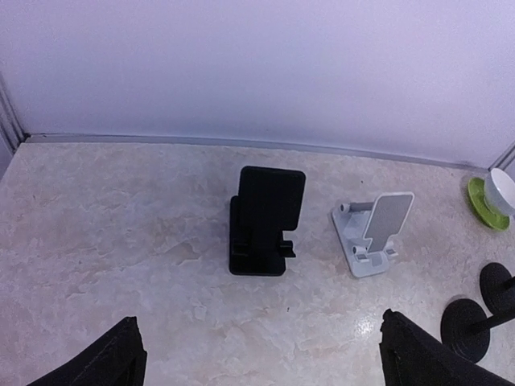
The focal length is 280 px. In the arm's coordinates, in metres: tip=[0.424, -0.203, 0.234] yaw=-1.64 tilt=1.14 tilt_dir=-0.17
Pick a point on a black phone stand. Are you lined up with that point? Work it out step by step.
Black phone stand: pixel (264, 219)
Where the gripper would land, going straight down: (218, 367)
Offset right in the picture ≈ 0.037 m
Offset up in the picture ≈ 0.147 m
Picture right, in the arm's axes = (cos(yaw), sin(yaw)) = (cos(-1.64), sin(-1.64)) = (-0.069, -0.998)
Picture up, in the arm's axes = (-sin(yaw), cos(yaw)) = (0.998, -0.069)
Move = offset right * picture right + offset up * picture up = 0.037 * (-0.069, -0.998) + 0.147 * (0.998, -0.069) = (0.144, -0.047) m
Target = tip + move = (0.424, -0.203) + (0.144, -0.047) = (0.568, -0.250) m
Length of the move = sqrt(0.144^2 + (-0.047)^2) = 0.151 m
Lined up (within 0.02 m)? 0.151 >= 0.02, so no
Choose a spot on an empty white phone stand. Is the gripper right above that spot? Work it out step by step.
Empty white phone stand: pixel (374, 232)
Where the gripper would land, going straight down: (218, 367)
Offset right in the picture ≈ 0.180 m
Offset up in the picture ≈ 0.150 m
Picture right, in the arm's axes = (cos(yaw), sin(yaw)) = (cos(-1.64), sin(-1.64)) = (-0.069, -0.998)
Picture up, in the arm's axes = (-sin(yaw), cos(yaw)) = (0.998, -0.069)
Move = offset right * picture right + offset up * picture up = 0.180 * (-0.069, -0.998) + 0.150 * (0.998, -0.069) = (0.137, -0.190) m
Target = tip + move = (0.424, -0.203) + (0.137, -0.190) = (0.561, -0.393) m
Length of the move = sqrt(0.137^2 + (-0.190)^2) = 0.234 m
Lined up (within 0.02 m)? 0.234 >= 0.02, so no
